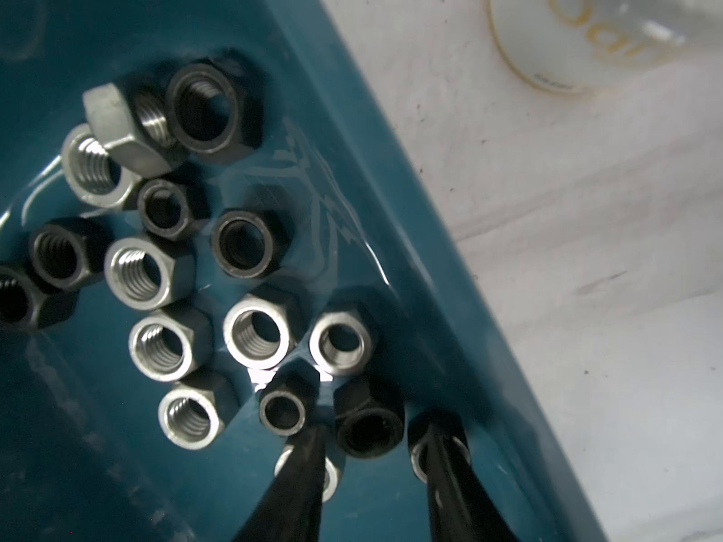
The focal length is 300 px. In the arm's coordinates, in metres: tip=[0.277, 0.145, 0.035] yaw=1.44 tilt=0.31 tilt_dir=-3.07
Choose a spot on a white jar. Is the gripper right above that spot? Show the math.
White jar: at (578, 37)
Spot straight below the gripper: (381, 435)
Gap right in the picture ≈ 0.041 m
Gap up in the picture ≈ 0.100 m
Picture right, in the arm's axes = (cos(yaw), sin(yaw)) = (cos(1.44), sin(1.44)) = (0.130, 0.991)
Picture up, in the arm's axes = (-sin(yaw), cos(yaw)) = (-0.991, 0.130)
Move = gap right × picture right + gap up × picture up = 0.041 × (0.130, 0.991) + 0.100 × (-0.991, 0.130) = (-0.094, 0.054) m
Goal = tip + move = (0.277, 0.145) + (-0.094, 0.054) = (0.183, 0.199) m
Distance to move = √((-0.094)² + 0.054²) = 0.108 m
Lined up (within 0.02 m)? 0.108 ≥ 0.02, so no
